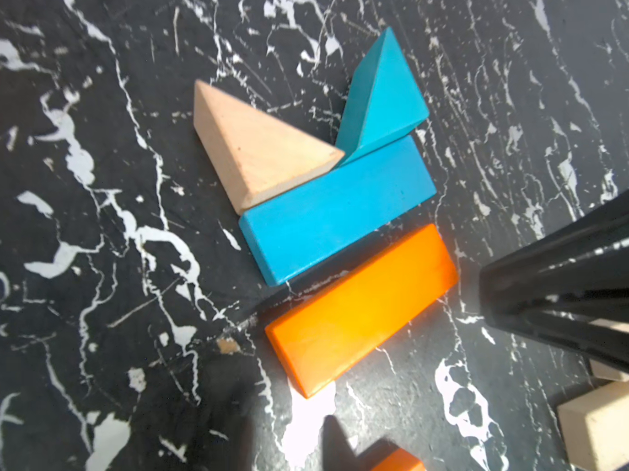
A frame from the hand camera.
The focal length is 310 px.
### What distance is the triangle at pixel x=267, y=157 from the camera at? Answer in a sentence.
Measured from the camera, the triangle at pixel x=267, y=157 is 10.5 cm away.

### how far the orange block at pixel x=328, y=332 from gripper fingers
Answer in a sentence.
The gap between the jaw tips and the orange block at pixel x=328, y=332 is about 3.2 cm.

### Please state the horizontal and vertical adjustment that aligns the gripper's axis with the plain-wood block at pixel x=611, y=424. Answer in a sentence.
The alignment correction needed for the plain-wood block at pixel x=611, y=424 in the tool frame is 16.6 cm right and 5.5 cm down.

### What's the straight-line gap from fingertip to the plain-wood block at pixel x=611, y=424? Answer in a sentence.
The gap from the gripper tips to the plain-wood block at pixel x=611, y=424 is around 18.0 cm.

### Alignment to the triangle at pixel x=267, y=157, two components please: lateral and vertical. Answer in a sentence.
Centering the claw on the triangle at pixel x=267, y=157 means moving it 0.8 cm left and 6.9 cm up.

